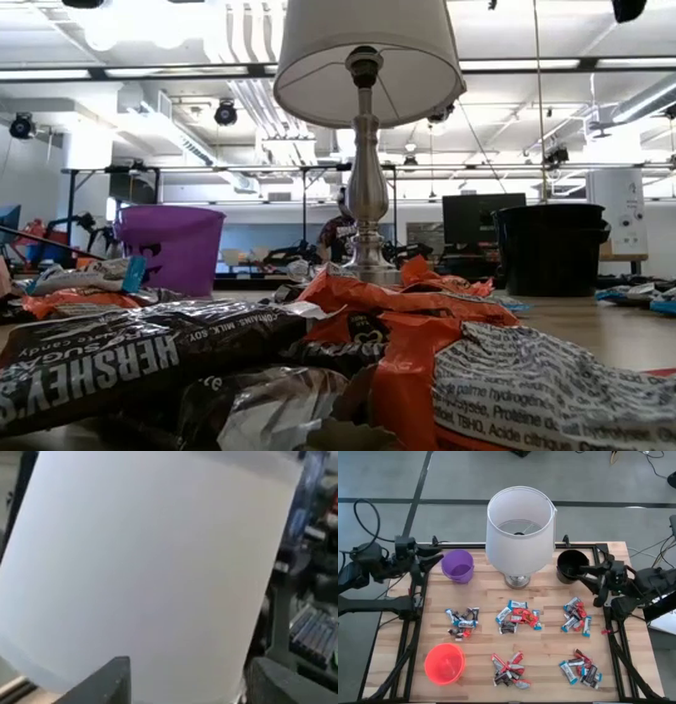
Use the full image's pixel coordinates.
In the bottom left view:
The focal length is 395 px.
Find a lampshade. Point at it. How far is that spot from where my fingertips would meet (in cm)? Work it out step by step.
Where the fingertips would meet: at (193, 674), depth ≈ 11.0 cm
Lampshade: at (142, 553), depth ≈ 26.2 cm
Forward = object depth − fingertip depth = 26.2 − 11.0 = 15.2 cm
Right of the fingertips ≈ -1.9 cm
Down from the fingertips ≈ -5.4 cm
Straight-line distance = √(forward² + right² + down²) = √(15.2² + (-1.9)² + (-5.4)²) = 16.2 cm
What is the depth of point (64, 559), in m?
0.270
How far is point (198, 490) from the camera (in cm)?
25.2
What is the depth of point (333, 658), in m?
1.121
